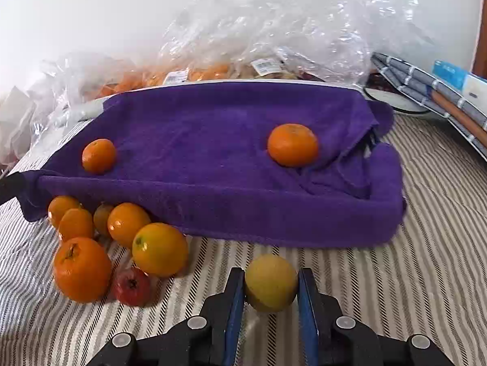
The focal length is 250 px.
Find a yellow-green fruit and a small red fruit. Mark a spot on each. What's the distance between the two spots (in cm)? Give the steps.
Yellow-green fruit: pixel (271, 284), depth ≈ 10.2 cm
Small red fruit: pixel (132, 286), depth ≈ 12.1 cm
Difference in the image plane ≈ 7.9 cm
Depth difference = 12.1 - 10.2 = 1.9 cm
Distance = sqrt(difference in the image plane^2 + depth difference^2) = sqrt(7.9^2 + 1.9^2) = 8.1 cm
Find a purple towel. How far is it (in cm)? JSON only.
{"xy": [225, 138], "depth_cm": 24.5}
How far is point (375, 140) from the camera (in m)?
0.20
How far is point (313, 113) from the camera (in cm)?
27.1
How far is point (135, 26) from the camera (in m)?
0.35
